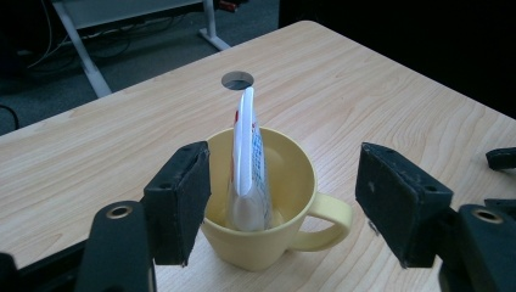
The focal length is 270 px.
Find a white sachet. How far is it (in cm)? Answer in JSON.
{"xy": [246, 164], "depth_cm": 10.7}
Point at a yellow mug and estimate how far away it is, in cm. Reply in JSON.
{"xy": [295, 184], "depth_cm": 20.6}
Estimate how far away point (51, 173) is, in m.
0.286
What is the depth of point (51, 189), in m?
0.274
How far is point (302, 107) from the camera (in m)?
0.369
